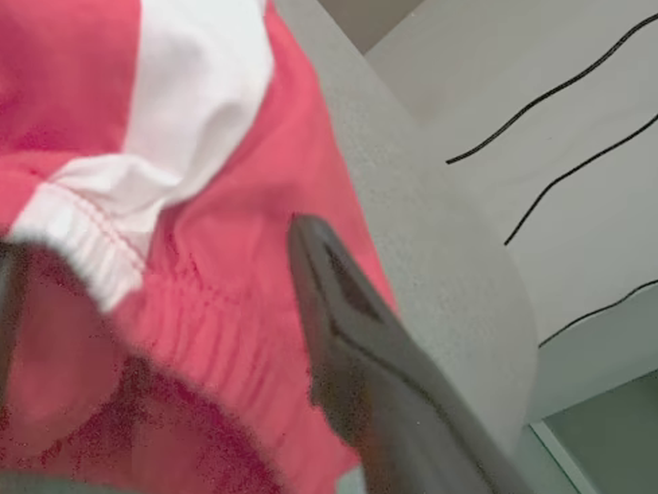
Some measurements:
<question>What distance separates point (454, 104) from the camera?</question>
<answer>The depth is 39.6 inches.</answer>
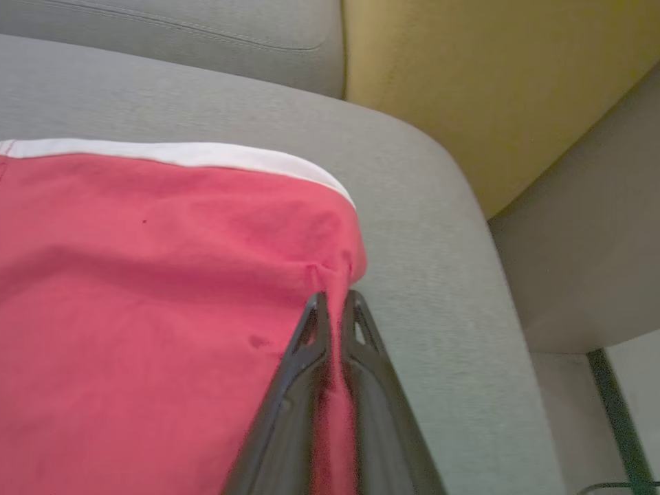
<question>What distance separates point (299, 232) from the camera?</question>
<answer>The depth is 6.0 inches.</answer>
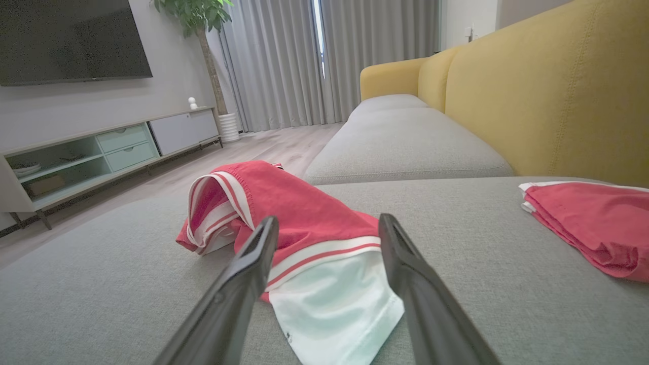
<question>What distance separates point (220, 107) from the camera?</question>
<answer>The depth is 129.6 inches.</answer>
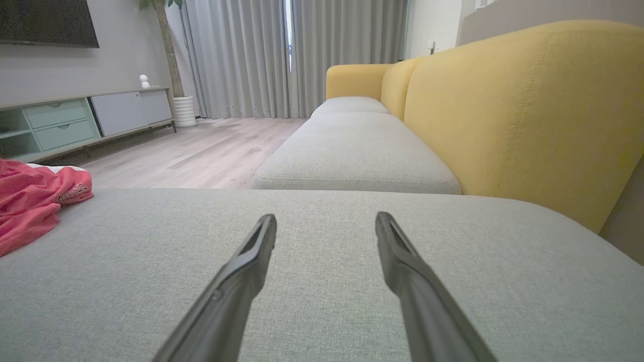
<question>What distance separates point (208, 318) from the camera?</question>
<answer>The depth is 2.5 inches.</answer>
